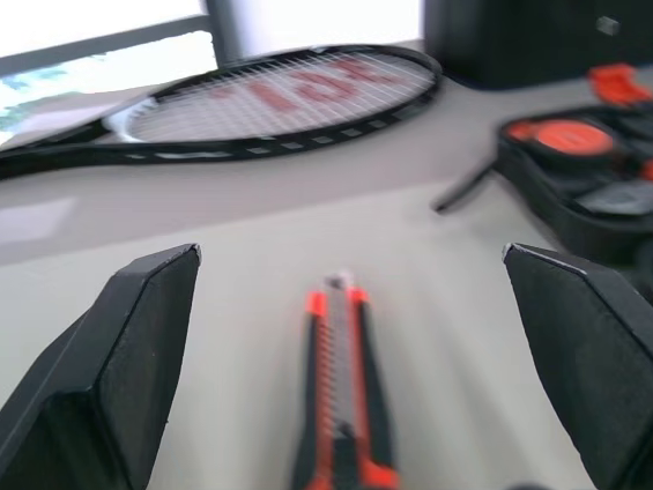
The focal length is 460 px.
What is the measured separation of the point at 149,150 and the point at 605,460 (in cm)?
38.2

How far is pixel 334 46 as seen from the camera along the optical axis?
55.9cm

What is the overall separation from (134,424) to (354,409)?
11.7 centimetres

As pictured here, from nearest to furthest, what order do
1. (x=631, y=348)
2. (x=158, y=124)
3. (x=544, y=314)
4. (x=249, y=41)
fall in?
(x=631, y=348)
(x=544, y=314)
(x=158, y=124)
(x=249, y=41)

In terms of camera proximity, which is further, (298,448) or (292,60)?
(292,60)

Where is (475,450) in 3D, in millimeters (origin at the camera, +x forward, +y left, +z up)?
(168, -55, -76)

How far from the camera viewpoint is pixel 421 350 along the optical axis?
0.207 metres

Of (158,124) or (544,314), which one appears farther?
(158,124)

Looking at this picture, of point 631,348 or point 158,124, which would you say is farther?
point 158,124

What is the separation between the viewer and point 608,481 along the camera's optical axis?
0.070 metres

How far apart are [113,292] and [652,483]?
8.4 cm

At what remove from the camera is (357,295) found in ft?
0.737

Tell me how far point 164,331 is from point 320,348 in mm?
124

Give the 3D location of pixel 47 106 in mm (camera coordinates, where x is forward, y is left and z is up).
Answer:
(561, 353, 175)

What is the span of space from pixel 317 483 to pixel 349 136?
28.1 centimetres

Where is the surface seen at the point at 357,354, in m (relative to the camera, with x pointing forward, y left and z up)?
(0.195, -0.013, -0.047)

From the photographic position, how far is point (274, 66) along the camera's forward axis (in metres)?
0.555

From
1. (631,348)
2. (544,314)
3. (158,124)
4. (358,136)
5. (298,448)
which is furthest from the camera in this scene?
(158,124)

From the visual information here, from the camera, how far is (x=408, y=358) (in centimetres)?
20.4

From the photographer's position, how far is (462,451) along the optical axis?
0.552 ft

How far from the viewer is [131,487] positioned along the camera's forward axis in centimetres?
6.8

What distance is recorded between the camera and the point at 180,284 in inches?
3.56

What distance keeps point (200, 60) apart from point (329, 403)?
31.85 inches
